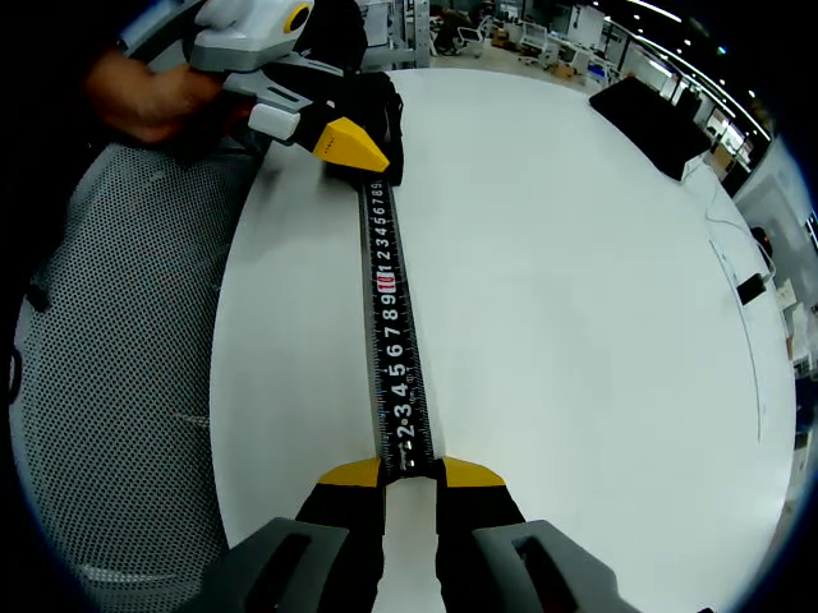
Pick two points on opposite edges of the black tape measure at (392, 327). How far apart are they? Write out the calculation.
True size: about 2.1 cm
Edge pixels: (368, 331), (413, 325)
Apparent size = sqrt((413 - 368)^2 + (331 - 325)^2) = 45 px
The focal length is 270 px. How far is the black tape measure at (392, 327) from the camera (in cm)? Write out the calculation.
Depth = focal length * true size / apparent size = 270 * 2.1 / 45 = 12.6 cm
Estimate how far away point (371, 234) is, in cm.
15.1
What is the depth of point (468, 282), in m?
0.162
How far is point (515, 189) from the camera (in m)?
0.192
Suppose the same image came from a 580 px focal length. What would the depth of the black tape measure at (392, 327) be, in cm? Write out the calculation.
Depth = focal length * true size / apparent size = 580 * 2.1 / 45 = 27.1 cm
